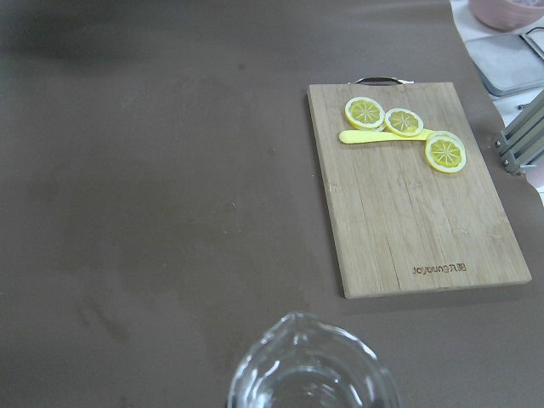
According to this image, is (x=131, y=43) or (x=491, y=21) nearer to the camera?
(x=131, y=43)

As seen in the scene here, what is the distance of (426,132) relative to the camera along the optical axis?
1.887ft

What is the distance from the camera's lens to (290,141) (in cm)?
57.3

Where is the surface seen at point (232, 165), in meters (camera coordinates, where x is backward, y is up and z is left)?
(-0.546, 0.052, 0.056)

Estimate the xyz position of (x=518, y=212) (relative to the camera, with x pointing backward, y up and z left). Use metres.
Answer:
(-0.548, -0.013, -0.343)

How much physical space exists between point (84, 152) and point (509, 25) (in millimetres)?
890

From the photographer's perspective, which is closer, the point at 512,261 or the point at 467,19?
the point at 512,261

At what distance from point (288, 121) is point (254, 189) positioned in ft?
0.422

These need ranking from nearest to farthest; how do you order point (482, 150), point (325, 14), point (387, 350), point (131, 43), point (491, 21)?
1. point (387, 350)
2. point (482, 150)
3. point (131, 43)
4. point (325, 14)
5. point (491, 21)

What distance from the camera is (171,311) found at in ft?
1.470

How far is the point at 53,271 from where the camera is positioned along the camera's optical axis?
0.456m

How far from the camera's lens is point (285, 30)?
681 millimetres

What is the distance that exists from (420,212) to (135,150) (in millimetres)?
394

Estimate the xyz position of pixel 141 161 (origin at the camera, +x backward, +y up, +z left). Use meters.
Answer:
(-0.534, 0.057, 0.179)

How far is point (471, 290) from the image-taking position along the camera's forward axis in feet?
1.622

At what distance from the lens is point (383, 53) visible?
67.7cm

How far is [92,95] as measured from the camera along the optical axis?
0.577m

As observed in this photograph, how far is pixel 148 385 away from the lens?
1.350 ft

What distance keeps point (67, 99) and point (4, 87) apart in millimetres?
94

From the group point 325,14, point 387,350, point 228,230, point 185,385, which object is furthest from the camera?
point 325,14

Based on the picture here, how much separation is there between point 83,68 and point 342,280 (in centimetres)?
49.4

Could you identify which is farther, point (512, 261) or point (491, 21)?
point (491, 21)

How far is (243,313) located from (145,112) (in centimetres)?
32.2
